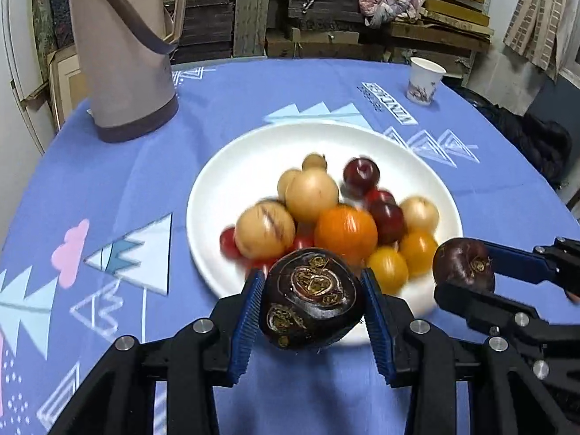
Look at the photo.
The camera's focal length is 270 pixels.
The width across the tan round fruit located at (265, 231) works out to 43mm.
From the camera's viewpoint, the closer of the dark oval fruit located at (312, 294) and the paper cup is the dark oval fruit.
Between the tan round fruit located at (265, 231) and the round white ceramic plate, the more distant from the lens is the round white ceramic plate.
